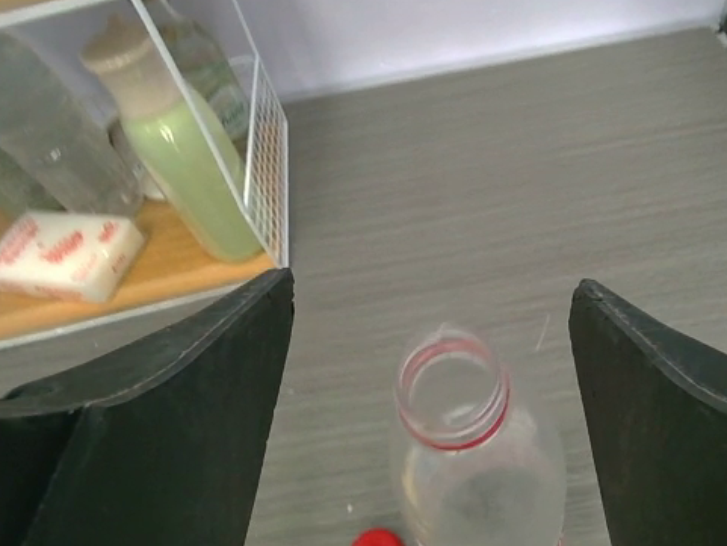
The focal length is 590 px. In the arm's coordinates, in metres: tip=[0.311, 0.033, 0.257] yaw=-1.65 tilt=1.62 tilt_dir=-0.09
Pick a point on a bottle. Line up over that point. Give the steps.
Bottle: pixel (505, 530)
Spot straight below the gripper: (511, 543)
Gap right in the picture ≈ 0.008 m
Gap up in the picture ≈ -0.029 m, ignoring height (the point only appears above the landing spot because of the viewpoint)
Picture right, in the arm's axes = (cos(yaw), sin(yaw)) = (cos(-1.65), sin(-1.65)) = (-0.079, -0.997)
Picture up, in the arm's axes = (-sin(yaw), cos(yaw)) = (0.997, -0.079)
Move = gap right × picture right + gap up × picture up = 0.008 × (-0.079, -0.997) + (-0.029) × (0.997, -0.079) = (-0.030, -0.006) m
Target = tip + move = (0.311, 0.033) + (-0.030, -0.006) = (0.281, 0.027) m
Distance to move = √((-0.030)² + (-0.006)²) = 0.031 m
Already lined up (within 0.02 m)? 0.031 ≥ 0.02, so no
